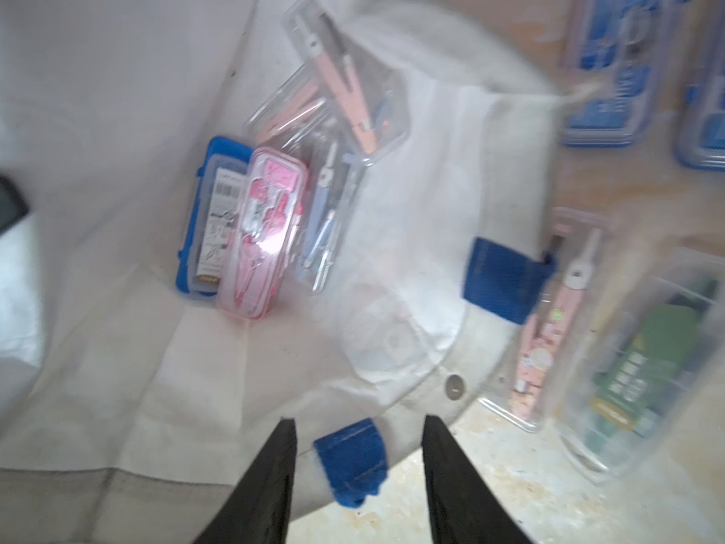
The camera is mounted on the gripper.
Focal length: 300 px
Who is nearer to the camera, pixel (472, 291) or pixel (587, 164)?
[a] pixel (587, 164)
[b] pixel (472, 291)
[b] pixel (472, 291)
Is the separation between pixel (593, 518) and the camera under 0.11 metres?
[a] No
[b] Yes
[a] No
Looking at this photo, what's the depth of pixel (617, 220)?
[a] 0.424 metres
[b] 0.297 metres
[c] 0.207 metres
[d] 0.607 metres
[c] 0.207 metres
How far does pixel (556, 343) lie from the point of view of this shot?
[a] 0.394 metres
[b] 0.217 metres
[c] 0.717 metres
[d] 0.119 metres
[b] 0.217 metres
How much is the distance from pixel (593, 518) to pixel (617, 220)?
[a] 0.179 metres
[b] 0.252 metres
[a] 0.179 metres
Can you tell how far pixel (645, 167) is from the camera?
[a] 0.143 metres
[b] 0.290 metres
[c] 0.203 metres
[c] 0.203 metres
